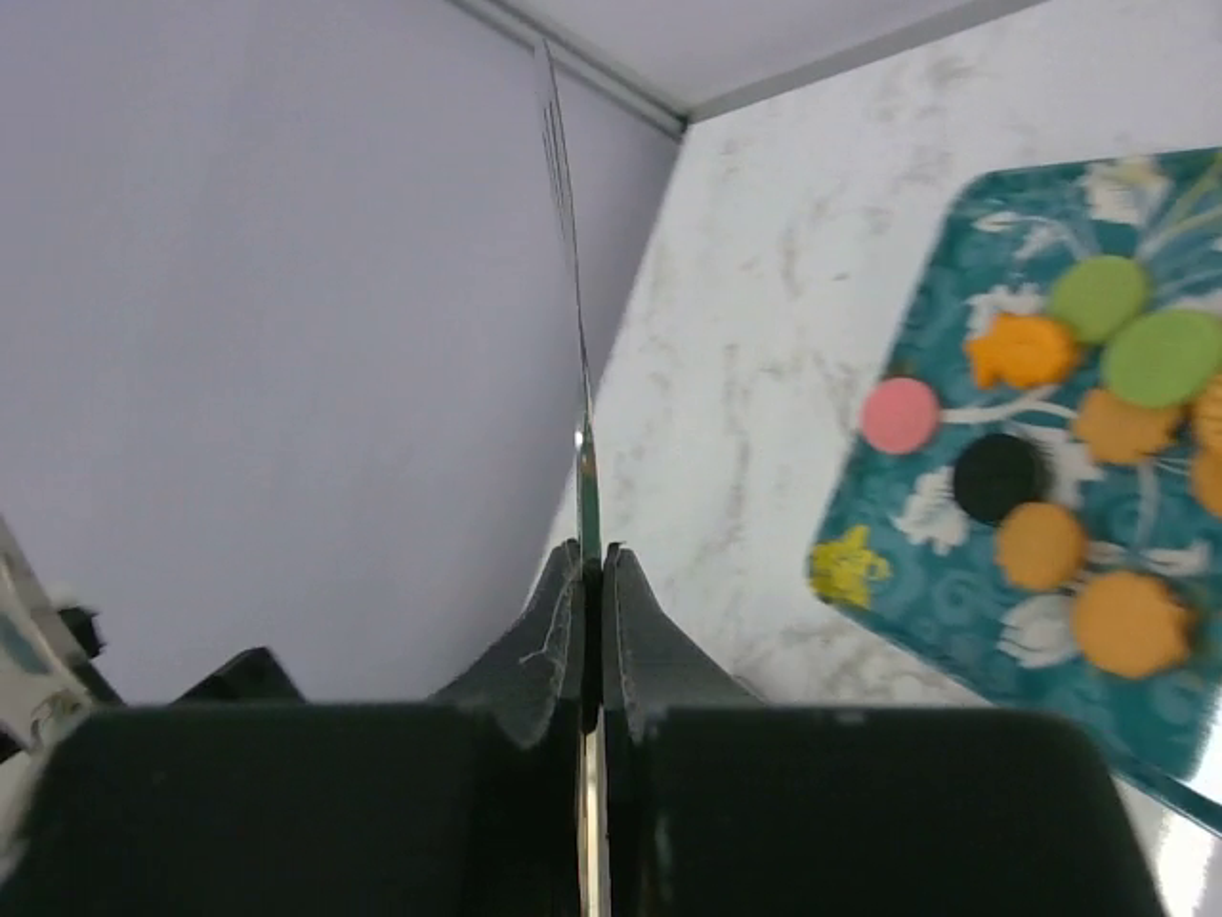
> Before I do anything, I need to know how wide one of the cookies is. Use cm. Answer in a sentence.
Edge to edge, the cookies span 3.7 centimetres.
